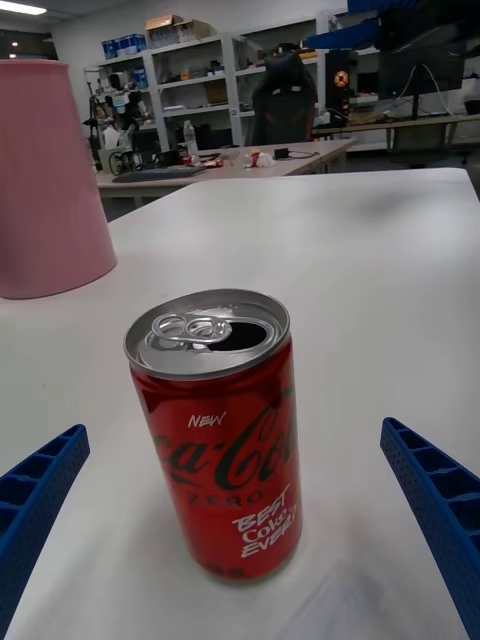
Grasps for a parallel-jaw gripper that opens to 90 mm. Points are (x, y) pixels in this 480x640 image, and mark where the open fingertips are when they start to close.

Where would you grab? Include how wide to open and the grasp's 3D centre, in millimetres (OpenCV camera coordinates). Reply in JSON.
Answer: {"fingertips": [[112, 419], [321, 377]], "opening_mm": 75, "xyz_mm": [-7, 26, 138]}

